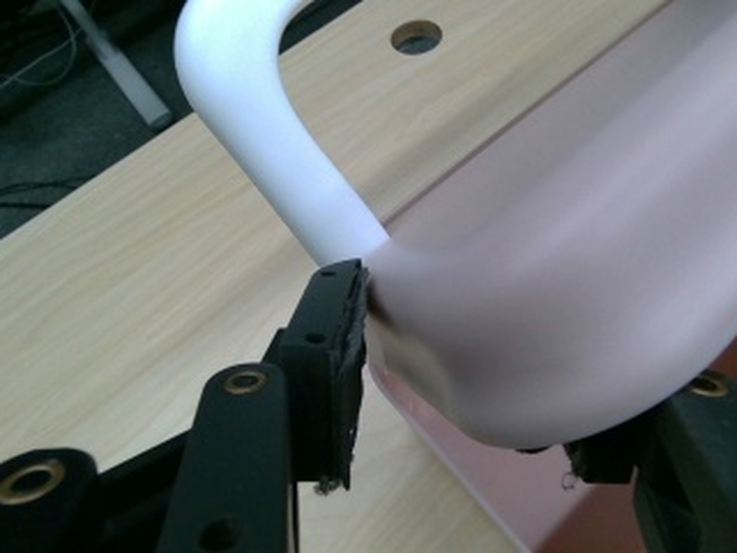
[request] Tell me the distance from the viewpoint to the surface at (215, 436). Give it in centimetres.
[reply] Around 6.2 centimetres.
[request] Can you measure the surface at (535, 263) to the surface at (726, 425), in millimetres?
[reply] Around 32 millimetres.
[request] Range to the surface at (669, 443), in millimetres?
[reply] Around 65 millimetres.
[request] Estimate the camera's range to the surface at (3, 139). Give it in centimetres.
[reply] Around 148.9 centimetres.
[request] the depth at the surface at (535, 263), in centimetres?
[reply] Around 7.5 centimetres.
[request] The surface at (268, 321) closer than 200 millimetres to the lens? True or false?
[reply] False.
